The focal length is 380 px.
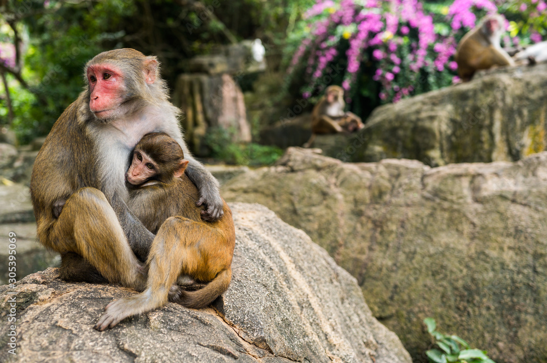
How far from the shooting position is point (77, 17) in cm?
1391

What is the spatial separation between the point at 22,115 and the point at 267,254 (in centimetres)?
1511

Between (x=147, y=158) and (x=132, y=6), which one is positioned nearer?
(x=147, y=158)

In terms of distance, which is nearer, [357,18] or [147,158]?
[147,158]

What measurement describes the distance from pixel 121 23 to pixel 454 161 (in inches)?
486

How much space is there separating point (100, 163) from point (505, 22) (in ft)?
35.8

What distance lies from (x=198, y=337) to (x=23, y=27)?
14744 millimetres

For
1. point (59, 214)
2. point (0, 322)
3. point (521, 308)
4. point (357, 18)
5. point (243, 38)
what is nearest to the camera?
point (0, 322)

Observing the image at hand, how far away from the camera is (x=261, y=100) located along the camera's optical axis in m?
14.9

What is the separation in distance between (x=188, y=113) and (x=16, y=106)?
27.3ft

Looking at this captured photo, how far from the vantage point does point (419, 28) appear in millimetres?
11016

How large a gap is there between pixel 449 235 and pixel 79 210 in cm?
375

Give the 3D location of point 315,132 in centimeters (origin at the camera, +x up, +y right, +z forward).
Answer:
(128, 110, 1002)

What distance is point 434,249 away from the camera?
168 inches

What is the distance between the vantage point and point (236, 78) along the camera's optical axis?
12.8 metres

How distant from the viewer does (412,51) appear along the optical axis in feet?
36.3

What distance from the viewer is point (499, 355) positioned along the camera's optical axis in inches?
144

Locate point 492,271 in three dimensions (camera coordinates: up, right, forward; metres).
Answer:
(-0.92, 2.22, 3.91)

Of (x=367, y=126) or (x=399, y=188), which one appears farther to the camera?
(x=367, y=126)

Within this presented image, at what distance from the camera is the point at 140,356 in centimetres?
178

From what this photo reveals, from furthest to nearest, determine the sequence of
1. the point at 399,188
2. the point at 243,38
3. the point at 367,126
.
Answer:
the point at 243,38, the point at 367,126, the point at 399,188

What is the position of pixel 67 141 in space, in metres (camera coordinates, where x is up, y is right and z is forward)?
(0.25, -1.28, 2.38)

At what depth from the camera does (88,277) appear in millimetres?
2240
